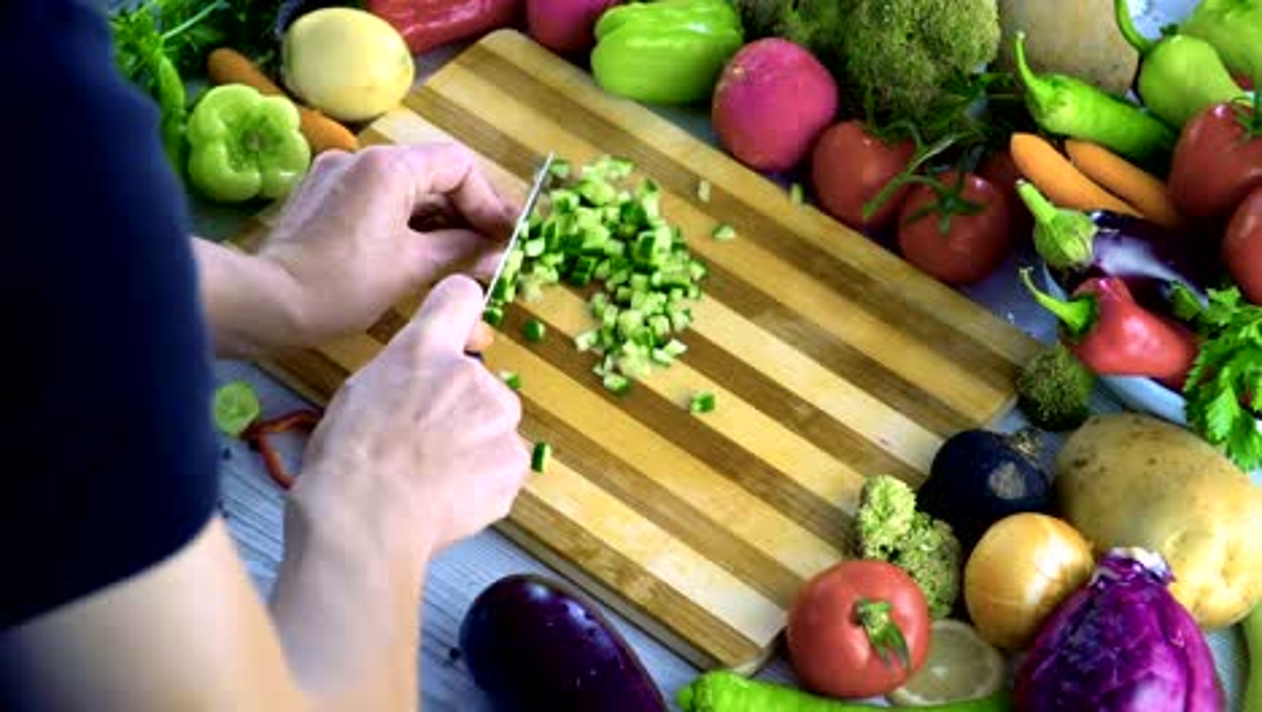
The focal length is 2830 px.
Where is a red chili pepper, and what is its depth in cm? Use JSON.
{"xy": [1123, 333], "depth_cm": 157.6}
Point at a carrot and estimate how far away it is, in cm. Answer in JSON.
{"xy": [257, 79], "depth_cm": 176.8}
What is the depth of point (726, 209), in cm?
172.9
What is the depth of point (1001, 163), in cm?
173.1
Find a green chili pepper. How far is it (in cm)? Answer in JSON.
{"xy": [1093, 114], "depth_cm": 170.7}
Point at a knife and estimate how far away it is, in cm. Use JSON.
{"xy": [521, 225], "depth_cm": 161.5}
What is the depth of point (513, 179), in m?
1.74
